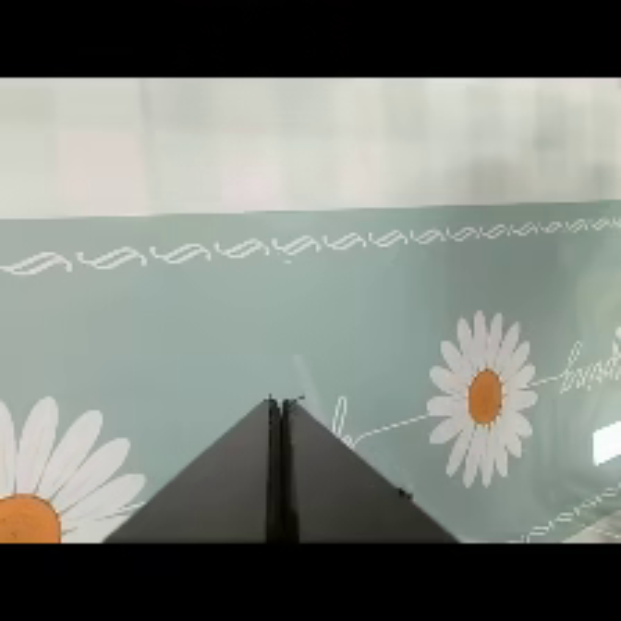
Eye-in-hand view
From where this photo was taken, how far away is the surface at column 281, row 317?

35.6 cm

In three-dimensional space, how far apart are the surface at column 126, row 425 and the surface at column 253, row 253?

10.8 cm

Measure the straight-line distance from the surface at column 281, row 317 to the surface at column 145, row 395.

8.6 cm

